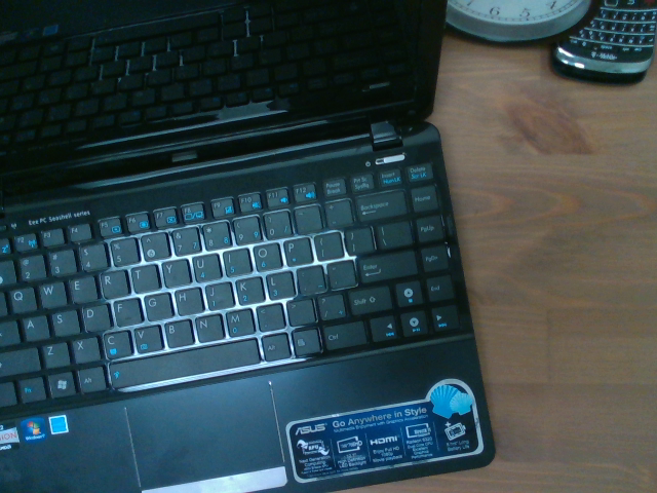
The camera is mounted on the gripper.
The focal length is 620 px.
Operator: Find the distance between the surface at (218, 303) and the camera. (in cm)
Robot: 38.0 cm
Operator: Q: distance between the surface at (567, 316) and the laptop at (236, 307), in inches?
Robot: 8.2 in
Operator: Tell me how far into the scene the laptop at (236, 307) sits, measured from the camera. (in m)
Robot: 0.380 m
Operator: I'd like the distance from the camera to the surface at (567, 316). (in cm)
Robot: 39.7 cm
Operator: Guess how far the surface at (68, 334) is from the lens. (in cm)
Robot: 38.0 cm
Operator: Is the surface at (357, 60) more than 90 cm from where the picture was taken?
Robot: No
